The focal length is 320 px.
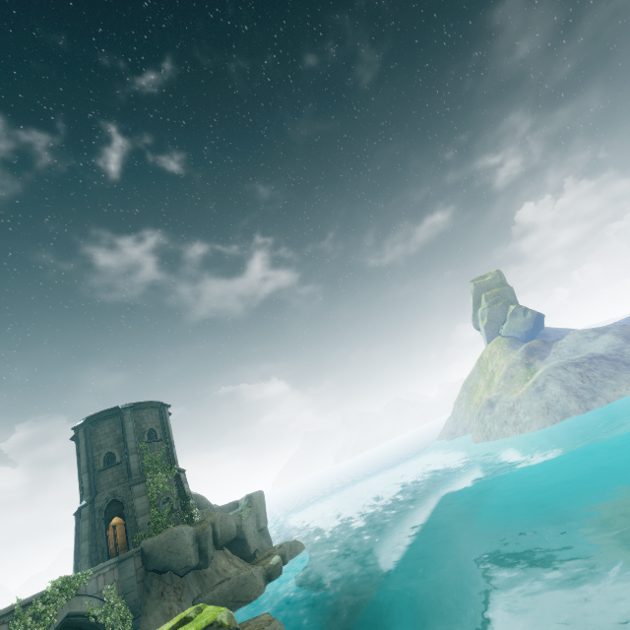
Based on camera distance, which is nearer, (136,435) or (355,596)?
(136,435)

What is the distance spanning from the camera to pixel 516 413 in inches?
1328

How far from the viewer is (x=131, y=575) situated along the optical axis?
1722cm

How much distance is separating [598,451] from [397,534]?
21.8 m

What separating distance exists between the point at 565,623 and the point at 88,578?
2526 centimetres

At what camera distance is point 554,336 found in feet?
177

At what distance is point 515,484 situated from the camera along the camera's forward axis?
26688mm

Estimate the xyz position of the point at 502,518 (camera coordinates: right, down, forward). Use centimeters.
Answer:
(1469, 1592, 2467)

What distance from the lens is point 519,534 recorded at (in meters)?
22.9

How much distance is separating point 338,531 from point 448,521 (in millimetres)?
32142

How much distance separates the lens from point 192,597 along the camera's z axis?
1872 cm

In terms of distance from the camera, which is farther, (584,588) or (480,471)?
(480,471)

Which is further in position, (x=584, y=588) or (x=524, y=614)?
(x=524, y=614)

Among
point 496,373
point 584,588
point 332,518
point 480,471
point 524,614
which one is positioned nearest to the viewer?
point 584,588

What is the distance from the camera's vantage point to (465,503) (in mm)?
33312

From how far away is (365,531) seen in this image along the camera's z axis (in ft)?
179

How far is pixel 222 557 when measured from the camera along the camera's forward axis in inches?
866

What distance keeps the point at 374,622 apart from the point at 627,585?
54.2 ft

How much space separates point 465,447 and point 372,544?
20.4 meters

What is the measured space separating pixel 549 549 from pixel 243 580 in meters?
19.8

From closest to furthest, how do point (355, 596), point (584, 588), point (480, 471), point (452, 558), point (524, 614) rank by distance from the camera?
point (584, 588) < point (524, 614) < point (355, 596) < point (452, 558) < point (480, 471)

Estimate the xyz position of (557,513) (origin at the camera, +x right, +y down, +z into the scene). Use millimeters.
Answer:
(17356, 14188, 22531)

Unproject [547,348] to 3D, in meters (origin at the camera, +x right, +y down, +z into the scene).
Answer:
(29.40, 4.29, 39.78)
